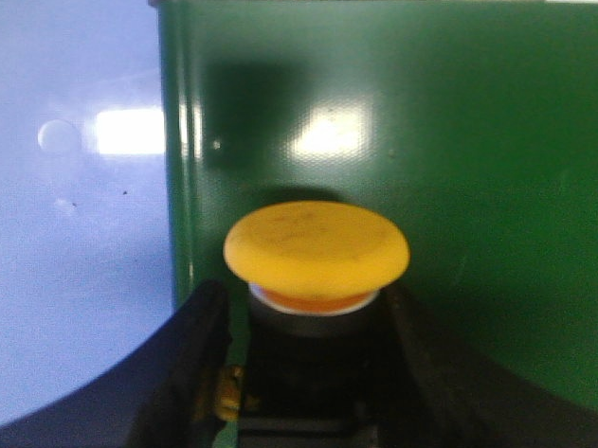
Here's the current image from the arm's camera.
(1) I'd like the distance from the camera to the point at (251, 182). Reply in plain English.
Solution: The camera is 14.3cm from the point at (251, 182).
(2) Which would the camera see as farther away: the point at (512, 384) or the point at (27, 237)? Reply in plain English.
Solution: The point at (27, 237), by depth.
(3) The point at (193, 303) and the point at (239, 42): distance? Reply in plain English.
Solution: About 7.5cm, straight-line.
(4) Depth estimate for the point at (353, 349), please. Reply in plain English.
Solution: Estimated at 8.0cm.
